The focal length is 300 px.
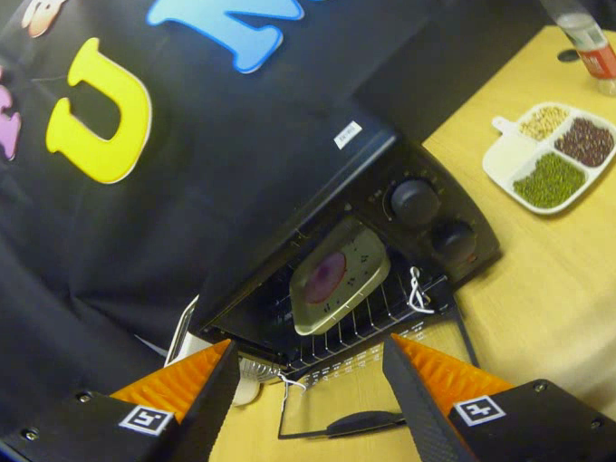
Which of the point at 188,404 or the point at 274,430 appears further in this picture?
the point at 274,430

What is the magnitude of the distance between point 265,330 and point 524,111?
1.717 ft

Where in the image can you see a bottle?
[581, 35]

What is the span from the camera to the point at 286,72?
0.403 metres

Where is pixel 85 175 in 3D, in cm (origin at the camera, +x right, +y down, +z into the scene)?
(-52.5, -14.5, 52.4)

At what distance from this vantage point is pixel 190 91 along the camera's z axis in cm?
41.8

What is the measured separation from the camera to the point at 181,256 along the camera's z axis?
65.4 cm

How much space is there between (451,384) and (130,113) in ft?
2.002

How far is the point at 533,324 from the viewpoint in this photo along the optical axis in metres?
0.186

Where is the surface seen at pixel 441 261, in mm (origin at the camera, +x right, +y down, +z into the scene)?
(127, 33, 253)

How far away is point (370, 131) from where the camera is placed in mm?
228

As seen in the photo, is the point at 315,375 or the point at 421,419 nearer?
the point at 421,419

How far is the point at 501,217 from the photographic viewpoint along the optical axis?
0.930 feet

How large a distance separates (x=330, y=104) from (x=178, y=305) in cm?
68.5

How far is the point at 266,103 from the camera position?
0.439m

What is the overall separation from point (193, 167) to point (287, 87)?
24.7cm

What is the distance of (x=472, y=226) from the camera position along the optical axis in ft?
0.742

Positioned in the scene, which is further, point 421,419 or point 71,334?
point 71,334
